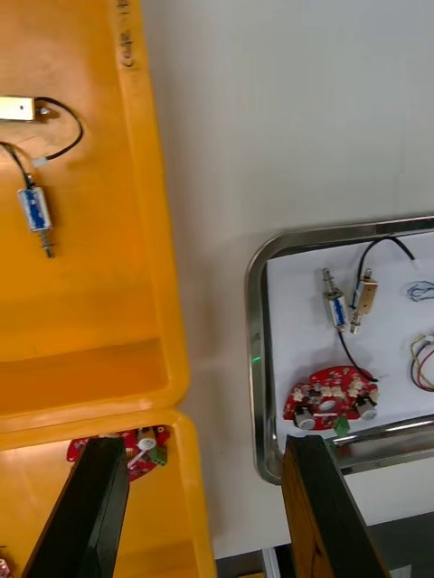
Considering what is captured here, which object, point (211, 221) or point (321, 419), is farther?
point (321, 419)

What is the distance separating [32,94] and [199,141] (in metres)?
0.116

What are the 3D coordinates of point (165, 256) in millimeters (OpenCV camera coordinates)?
(-26, -15, 217)

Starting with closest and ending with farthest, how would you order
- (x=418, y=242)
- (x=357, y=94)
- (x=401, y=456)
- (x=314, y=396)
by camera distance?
(x=357, y=94), (x=418, y=242), (x=314, y=396), (x=401, y=456)

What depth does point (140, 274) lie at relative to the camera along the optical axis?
0.287m

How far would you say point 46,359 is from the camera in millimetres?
299

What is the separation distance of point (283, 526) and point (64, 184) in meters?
0.448

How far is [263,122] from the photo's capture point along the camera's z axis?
263 millimetres

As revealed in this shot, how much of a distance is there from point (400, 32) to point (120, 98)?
0.681 ft

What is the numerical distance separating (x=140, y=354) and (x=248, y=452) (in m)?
0.174

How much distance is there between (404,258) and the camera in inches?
12.39

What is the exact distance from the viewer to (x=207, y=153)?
0.870ft

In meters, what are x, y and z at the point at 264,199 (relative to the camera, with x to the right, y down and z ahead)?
(0.044, -0.064, 0.282)

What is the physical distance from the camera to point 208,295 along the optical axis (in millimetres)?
305

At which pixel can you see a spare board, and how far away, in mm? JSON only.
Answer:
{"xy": [144, 442], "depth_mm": 315}

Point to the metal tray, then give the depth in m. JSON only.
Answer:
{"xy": [257, 361], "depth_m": 0.293}

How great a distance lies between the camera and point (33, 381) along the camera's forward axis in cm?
27.4

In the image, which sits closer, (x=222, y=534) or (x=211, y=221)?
(x=211, y=221)

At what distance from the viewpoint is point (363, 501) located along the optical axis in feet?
1.402

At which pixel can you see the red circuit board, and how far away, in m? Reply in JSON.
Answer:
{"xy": [329, 397], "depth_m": 0.343}
